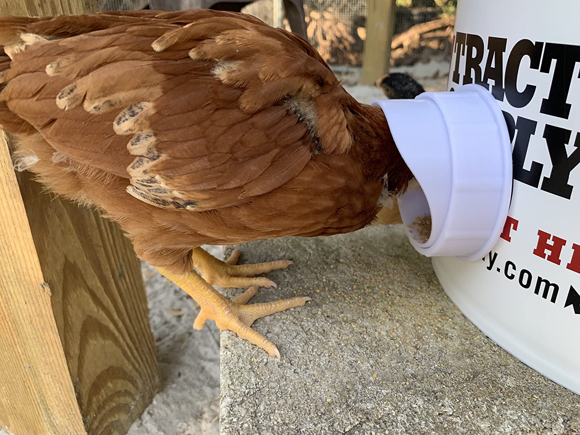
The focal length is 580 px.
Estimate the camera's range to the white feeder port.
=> 348mm.
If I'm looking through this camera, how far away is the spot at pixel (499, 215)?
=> 346mm.
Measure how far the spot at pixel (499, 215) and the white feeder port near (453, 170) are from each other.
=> 38mm.
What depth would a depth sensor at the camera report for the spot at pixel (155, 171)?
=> 306mm.
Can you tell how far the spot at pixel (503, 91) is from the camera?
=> 337mm.
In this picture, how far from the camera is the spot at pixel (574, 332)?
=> 319mm.
